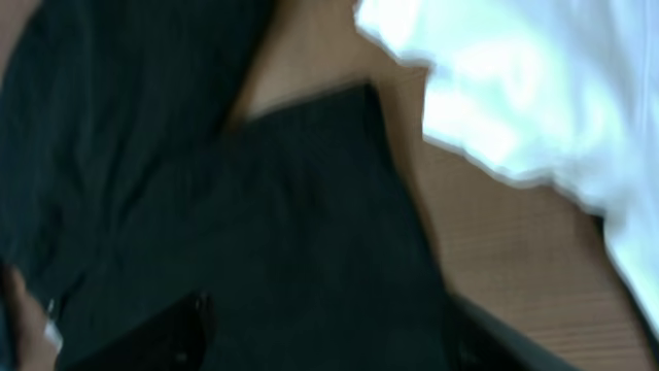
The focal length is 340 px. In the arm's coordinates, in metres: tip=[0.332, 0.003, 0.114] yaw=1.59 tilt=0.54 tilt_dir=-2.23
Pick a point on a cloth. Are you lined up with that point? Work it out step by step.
Cloth: at (543, 88)
Going straight down, the gripper lands at: (413, 222)
Gap right in the picture: about 0.064 m
Gap up in the picture: about 0.076 m
Picture right, in the arm's axes = (cos(yaw), sin(yaw)) = (cos(1.59), sin(1.59)) = (-0.019, 1.000)
Picture up, in the arm's axes = (-sin(yaw), cos(yaw)) = (-1.000, -0.019)
Move = gap right * picture right + gap up * picture up = 0.064 * (-0.019, 1.000) + 0.076 * (-1.000, -0.019) = (-0.077, 0.063) m
Goal = tip + move = (0.332, 0.003) + (-0.077, 0.063) = (0.255, 0.066) m
Length of the move = sqrt((-0.077)^2 + 0.063^2) = 0.099 m
Lined up (within 0.02 m)? 0.099 >= 0.02, so no
